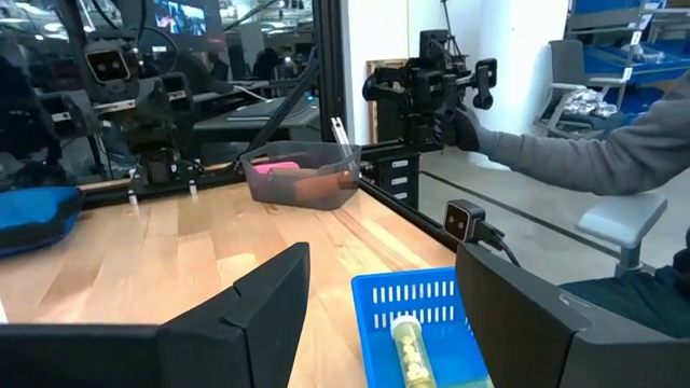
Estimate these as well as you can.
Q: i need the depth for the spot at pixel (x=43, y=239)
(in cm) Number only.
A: 50.3
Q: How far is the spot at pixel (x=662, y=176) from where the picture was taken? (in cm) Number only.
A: 53.2
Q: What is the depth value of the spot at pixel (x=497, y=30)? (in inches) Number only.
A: 100.5
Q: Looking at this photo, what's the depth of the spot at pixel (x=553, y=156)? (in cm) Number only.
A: 59.1
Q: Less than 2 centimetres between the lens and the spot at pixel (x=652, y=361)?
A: no
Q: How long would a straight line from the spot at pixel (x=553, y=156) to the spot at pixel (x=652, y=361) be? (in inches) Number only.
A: 25.0
